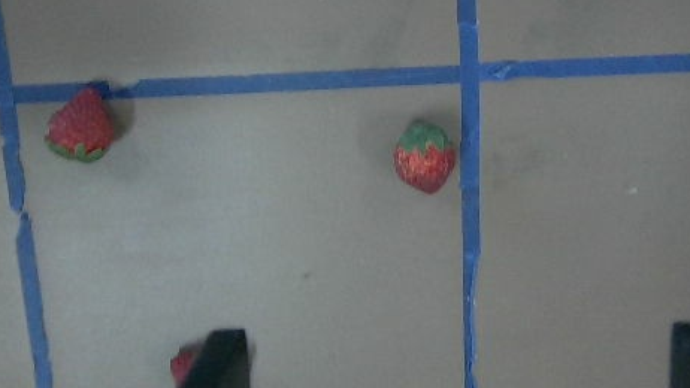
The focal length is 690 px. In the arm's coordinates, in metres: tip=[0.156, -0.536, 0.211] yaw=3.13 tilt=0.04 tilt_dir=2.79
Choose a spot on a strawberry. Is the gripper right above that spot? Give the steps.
Strawberry: at (424, 155)
Going straight down, the gripper lands at: (415, 164)
Error right in the image ≈ 0.004 m
Error up in the image ≈ 0.004 m
Image right, in the arm's axes = (cos(yaw), sin(yaw)) = (cos(3.13), sin(3.13)) = (-1.000, 0.012)
Image up, in the arm's axes = (-sin(yaw), cos(yaw)) = (-0.012, -1.000)
Move = error right · image right + error up · image up = 0.004 · (-1.000, 0.012) + 0.004 · (-0.012, -1.000) = (-0.004, -0.004) m
New position = tip + move = (0.156, -0.536) + (-0.004, -0.004) = (0.152, -0.540) m
Length of the move = √((-0.004)² + (-0.004)²) = 0.006 m
Lined up (within 0.02 m)? 0.006 < 0.02, so yes
